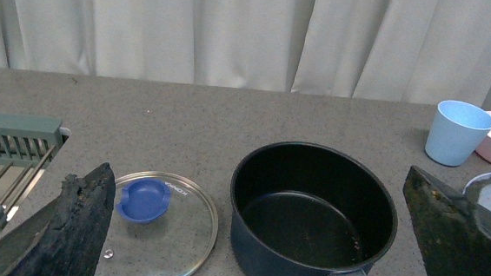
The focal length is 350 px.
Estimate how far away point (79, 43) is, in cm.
69.4
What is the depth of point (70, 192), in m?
0.08
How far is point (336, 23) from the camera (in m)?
0.61
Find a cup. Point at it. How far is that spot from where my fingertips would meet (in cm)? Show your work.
Where the fingertips would meet: at (260, 176), depth ≈ 10.2 cm
Cup: at (461, 124), depth ≈ 49.8 cm
Ahead = object depth − fingertip depth = 49.8 − 10.2 = 39.6 cm
Right of the fingertips ≈ 33.3 cm
Down from the fingertips ≈ -0.2 cm
Distance = √(ahead² + right² + down²) = √(39.6² + 33.3² + (-0.2)²) = 51.7 cm
